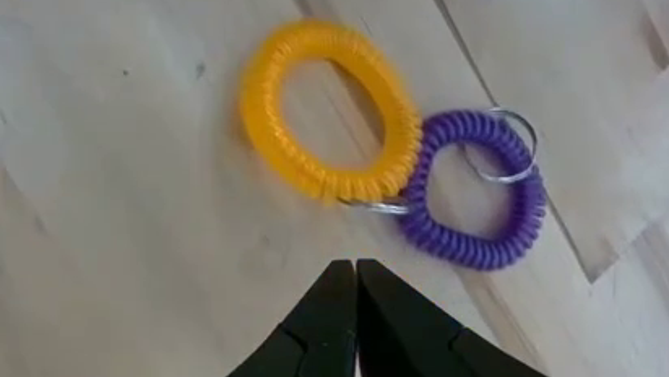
**What's the distance to point (444,294) from the camera position? Use a full sentence.**
The estimated depth of point (444,294) from the camera is 16.7 cm.

**camera to point (603,233) distance pls
Use a full sentence.**
Relative to the camera, point (603,233) sits at a depth of 19.5 cm.

**Where along the depth axis is point (228,138), counting from the camera? Use a full sentence.**
Seen from the camera, point (228,138) lies at a depth of 14.4 cm.

**Between point (43,134) and point (358,104), which is at greater depth? Use a full sentence.**
Between point (43,134) and point (358,104), the more distant from the lens is point (358,104).

**What is the distance between the camera and point (293,130)? Use a full sentence.**
Relative to the camera, point (293,130) sits at a depth of 15.0 cm.

